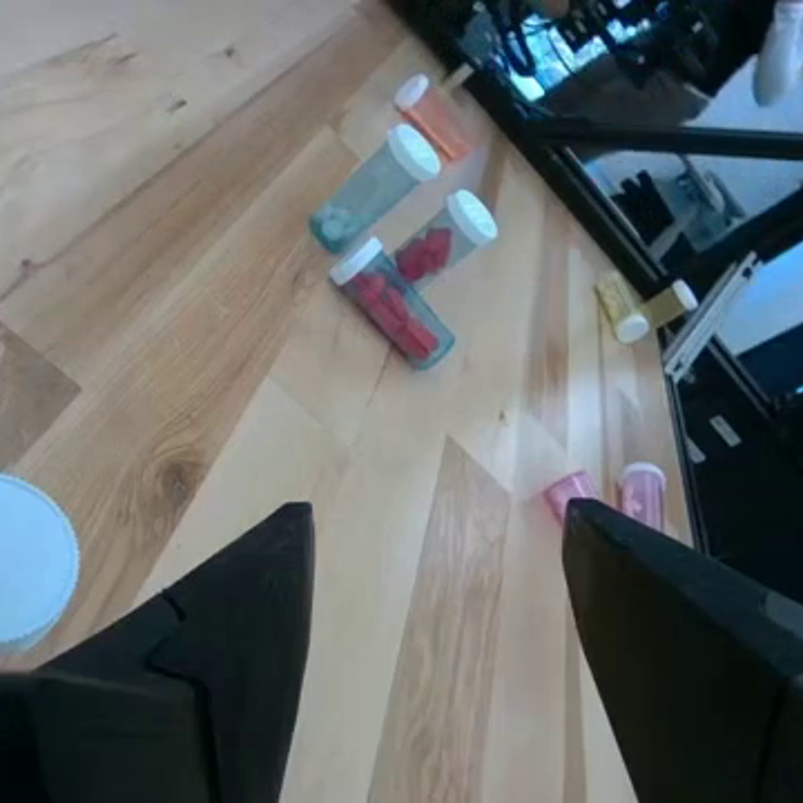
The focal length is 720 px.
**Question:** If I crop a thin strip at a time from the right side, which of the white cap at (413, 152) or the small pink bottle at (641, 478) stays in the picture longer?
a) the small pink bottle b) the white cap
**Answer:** b

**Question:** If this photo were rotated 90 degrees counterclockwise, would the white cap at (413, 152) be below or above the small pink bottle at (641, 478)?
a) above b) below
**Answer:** b

